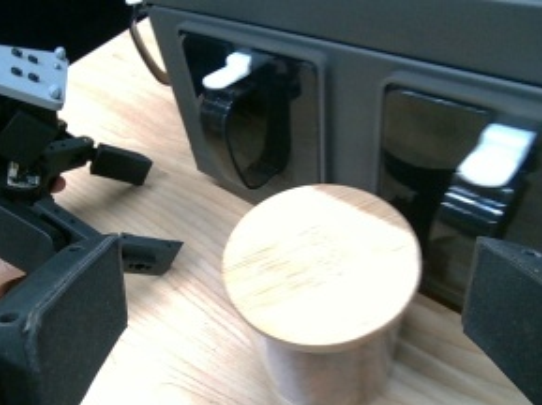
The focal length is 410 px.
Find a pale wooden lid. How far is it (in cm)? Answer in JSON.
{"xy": [323, 259], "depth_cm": 14.0}
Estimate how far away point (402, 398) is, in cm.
18.7
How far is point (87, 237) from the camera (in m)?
0.214
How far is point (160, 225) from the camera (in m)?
0.284
